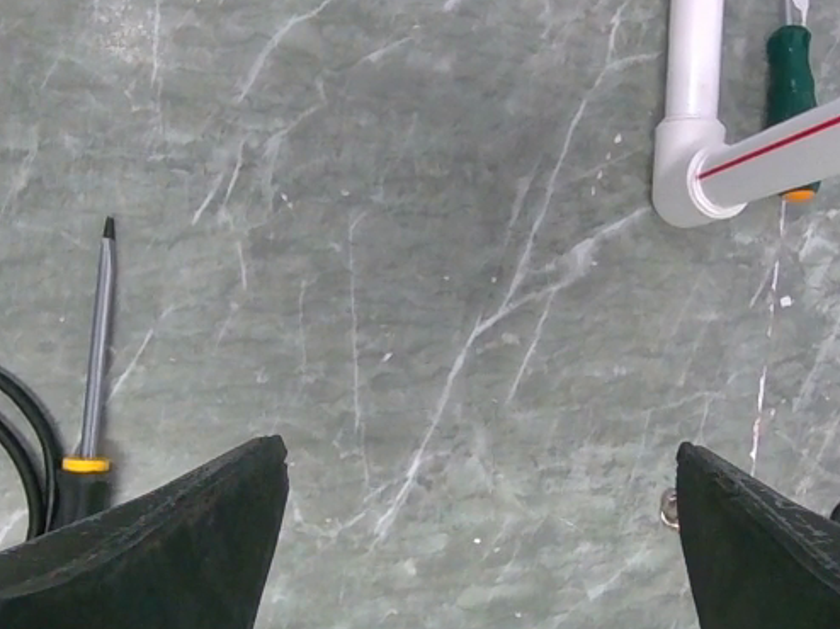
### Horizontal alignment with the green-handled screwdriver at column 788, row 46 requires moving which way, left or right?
right

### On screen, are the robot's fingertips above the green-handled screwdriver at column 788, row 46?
no

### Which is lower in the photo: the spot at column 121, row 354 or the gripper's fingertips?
the gripper's fingertips

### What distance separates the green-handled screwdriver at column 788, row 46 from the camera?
37.0 cm

